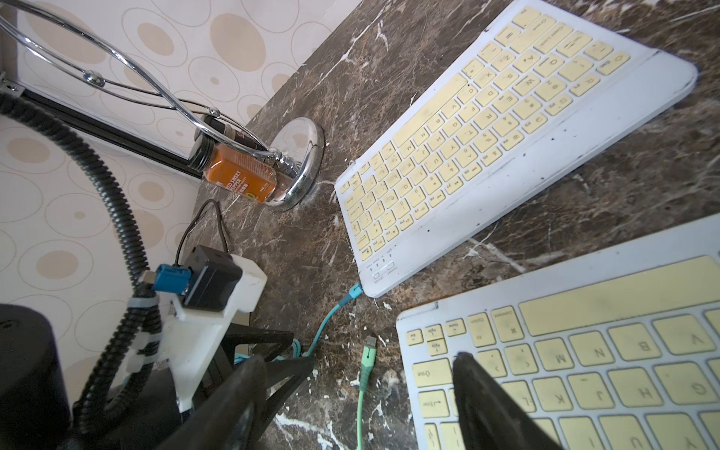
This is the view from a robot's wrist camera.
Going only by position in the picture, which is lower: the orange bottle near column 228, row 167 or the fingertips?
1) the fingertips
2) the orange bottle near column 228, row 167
1
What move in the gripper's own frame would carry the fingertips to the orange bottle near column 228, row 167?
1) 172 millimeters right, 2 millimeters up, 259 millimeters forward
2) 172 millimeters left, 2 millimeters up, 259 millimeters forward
2
